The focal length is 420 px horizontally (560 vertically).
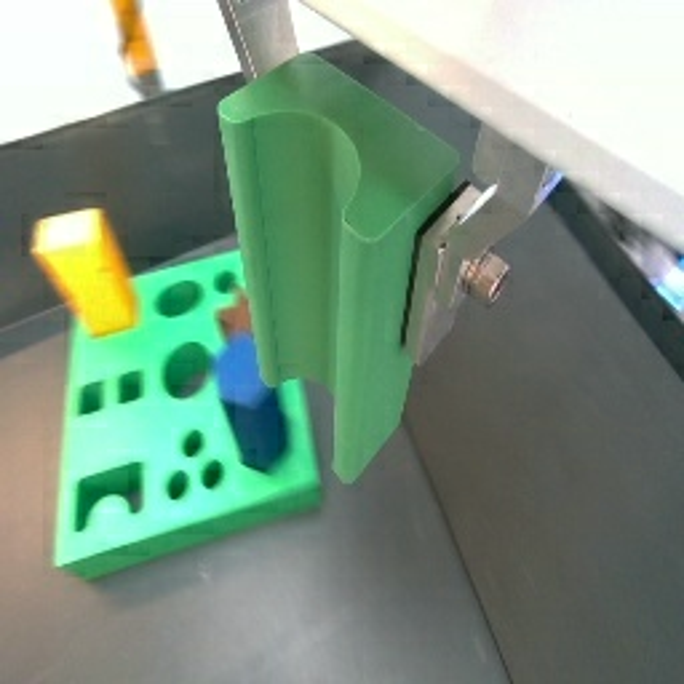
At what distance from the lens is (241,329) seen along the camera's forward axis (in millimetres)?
385

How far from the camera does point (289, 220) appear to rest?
140 mm

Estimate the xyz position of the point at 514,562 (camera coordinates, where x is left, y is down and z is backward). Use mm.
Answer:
(-155, 142, -355)

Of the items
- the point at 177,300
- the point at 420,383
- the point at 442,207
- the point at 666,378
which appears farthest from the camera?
the point at 177,300

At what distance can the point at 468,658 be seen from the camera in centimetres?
36.2

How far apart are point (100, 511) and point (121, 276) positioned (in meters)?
0.176

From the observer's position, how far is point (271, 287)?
0.527 ft

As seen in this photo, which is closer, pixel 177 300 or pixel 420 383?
pixel 420 383

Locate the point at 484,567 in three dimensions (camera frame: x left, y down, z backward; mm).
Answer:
(-136, 153, -373)

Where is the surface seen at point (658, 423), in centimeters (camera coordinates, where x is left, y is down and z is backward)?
(-23.0, 4.3, -29.3)

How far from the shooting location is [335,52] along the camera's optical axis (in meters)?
0.502

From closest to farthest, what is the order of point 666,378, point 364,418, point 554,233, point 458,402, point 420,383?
point 364,418 < point 666,378 < point 554,233 < point 458,402 < point 420,383

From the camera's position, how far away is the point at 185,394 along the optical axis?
0.464 metres

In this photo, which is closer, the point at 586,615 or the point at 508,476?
the point at 586,615

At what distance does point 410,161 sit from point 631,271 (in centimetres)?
29.7

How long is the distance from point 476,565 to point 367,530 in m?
0.103

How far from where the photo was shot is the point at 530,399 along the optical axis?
1.173 feet

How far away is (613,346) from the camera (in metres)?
0.317

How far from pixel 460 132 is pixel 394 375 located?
0.345 meters

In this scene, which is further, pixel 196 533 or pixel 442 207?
pixel 196 533

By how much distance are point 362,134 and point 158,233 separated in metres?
0.485

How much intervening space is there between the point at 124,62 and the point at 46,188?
14.8 centimetres

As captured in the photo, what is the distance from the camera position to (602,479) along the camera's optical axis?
31.4 centimetres
